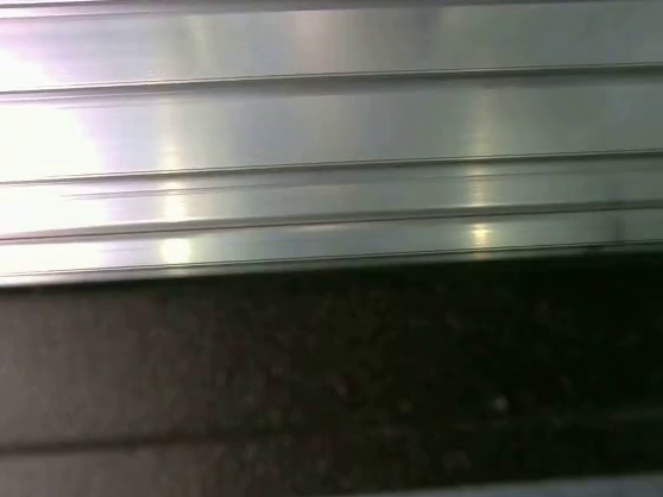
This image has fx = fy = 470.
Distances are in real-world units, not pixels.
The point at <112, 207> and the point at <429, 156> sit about 14.6 centimeters from each other.
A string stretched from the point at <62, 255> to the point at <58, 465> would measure 9.2 centimeters.
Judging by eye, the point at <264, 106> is 21.4 centimeters from the camera.
